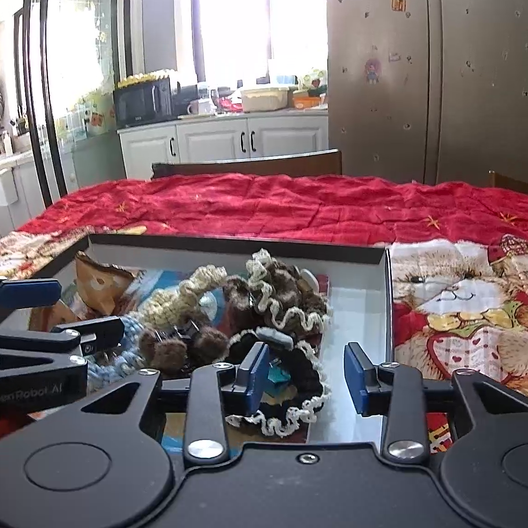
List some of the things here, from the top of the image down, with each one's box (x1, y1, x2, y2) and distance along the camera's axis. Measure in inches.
1. black microwave: [114, 77, 174, 128], 67.3 in
2. plastic storage container: [241, 85, 289, 112], 65.8 in
3. white mug: [187, 99, 212, 115], 70.0 in
4. white kitchen cabinet: [248, 115, 329, 158], 66.4 in
5. white kitchen cabinet: [176, 117, 249, 163], 68.6 in
6. white kitchen cabinet: [120, 124, 180, 181], 72.7 in
7. wooden chair: [152, 149, 342, 180], 27.7 in
8. white kitchen cabinet: [13, 161, 45, 219], 73.5 in
9. brown hair scrunchie: [223, 250, 329, 340], 8.7 in
10. black hair scrunchie: [226, 332, 324, 426], 7.3 in

